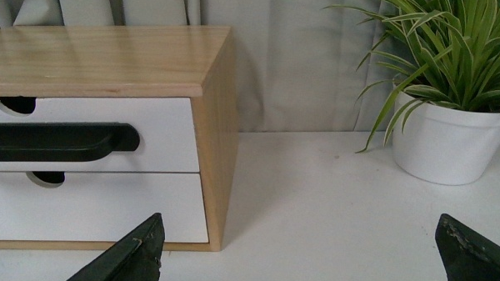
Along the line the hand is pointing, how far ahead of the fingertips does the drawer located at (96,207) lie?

It's 19.7 centimetres.

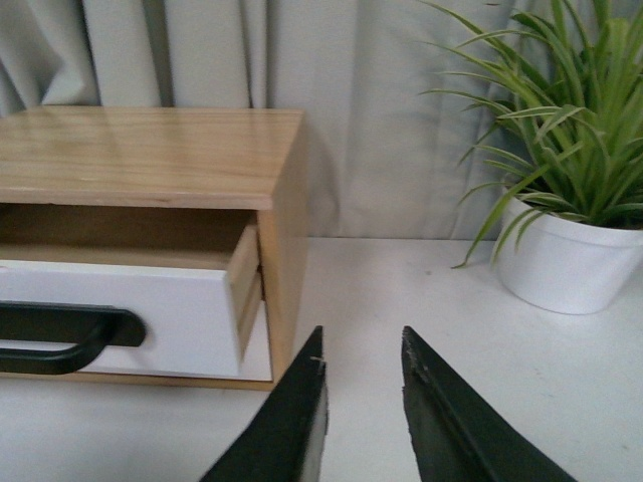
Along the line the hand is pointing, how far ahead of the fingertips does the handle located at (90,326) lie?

It's 9.9 centimetres.

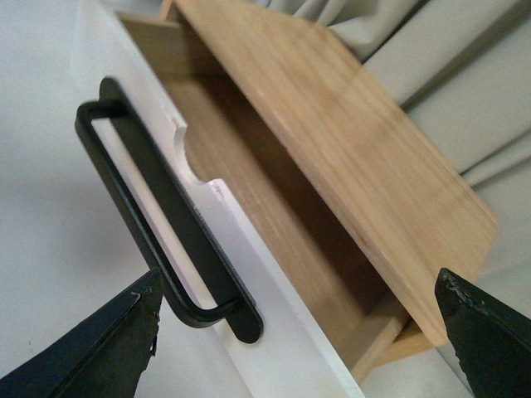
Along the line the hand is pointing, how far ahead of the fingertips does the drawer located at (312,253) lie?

It's 15.9 centimetres.

